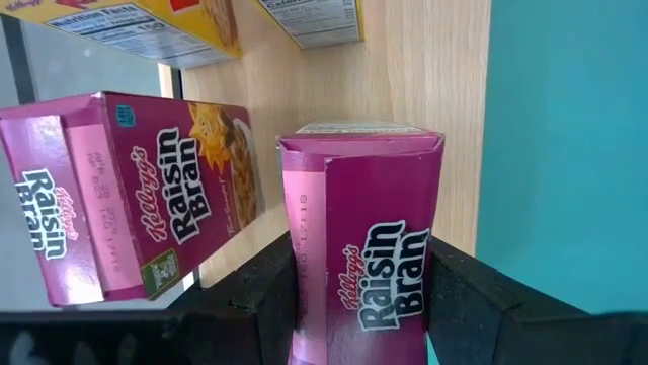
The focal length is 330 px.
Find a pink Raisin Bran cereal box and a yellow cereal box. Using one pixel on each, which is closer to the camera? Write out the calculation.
Pink Raisin Bran cereal box: at (134, 168), depth ≈ 11.3 cm
Yellow cereal box: at (320, 21), depth ≈ 15.6 cm
Comparison: 11.3 < 15.6
Closer: pink Raisin Bran cereal box
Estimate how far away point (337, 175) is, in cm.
7.7
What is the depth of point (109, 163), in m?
0.105
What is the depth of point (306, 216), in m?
0.080
